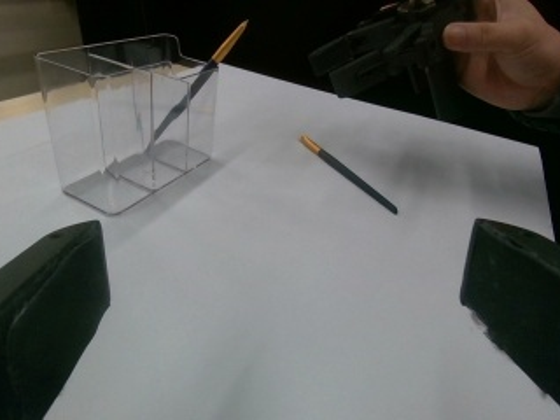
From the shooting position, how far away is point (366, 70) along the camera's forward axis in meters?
0.30

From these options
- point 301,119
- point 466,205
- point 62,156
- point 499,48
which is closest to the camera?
point 62,156

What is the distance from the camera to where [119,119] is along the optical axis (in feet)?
0.76

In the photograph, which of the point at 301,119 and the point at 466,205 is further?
the point at 301,119

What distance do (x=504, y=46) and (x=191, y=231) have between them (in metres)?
0.27

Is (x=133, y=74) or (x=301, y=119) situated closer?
(x=133, y=74)

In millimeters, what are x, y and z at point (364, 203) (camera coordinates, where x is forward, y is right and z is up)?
(332, 72, 5)

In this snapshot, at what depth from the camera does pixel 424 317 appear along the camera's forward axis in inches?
9.24

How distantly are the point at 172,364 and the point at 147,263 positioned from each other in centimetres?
7.4

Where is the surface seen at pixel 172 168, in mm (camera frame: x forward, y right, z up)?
(302, -88, 33)

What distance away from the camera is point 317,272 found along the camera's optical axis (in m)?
0.25

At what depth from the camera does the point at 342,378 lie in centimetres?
19.1

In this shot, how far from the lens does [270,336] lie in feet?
0.67

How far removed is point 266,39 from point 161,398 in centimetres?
98.6

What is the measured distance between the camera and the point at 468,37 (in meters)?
0.29

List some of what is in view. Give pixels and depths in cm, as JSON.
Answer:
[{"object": "organiser", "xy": [130, 119], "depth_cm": 24.0}, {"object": "loose pen", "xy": [349, 174], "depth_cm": 36.5}]

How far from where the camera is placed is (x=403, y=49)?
0.29 meters

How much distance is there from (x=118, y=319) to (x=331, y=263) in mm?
140
